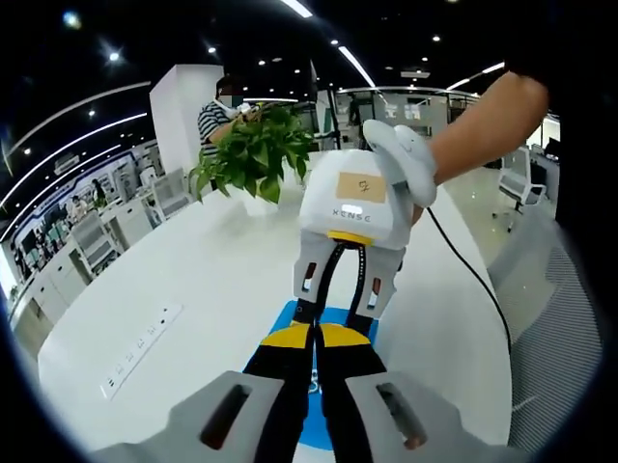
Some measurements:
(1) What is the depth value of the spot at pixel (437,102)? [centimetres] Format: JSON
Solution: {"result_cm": 415.5}
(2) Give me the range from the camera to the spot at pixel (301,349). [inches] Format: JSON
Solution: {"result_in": 3.1}
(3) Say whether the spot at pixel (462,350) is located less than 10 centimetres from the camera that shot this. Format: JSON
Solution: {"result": false}
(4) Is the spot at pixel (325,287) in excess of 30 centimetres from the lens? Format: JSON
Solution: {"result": false}
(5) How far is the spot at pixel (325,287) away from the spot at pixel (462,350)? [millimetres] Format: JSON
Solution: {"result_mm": 223}
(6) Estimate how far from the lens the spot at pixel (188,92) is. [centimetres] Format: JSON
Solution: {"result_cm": 217.8}
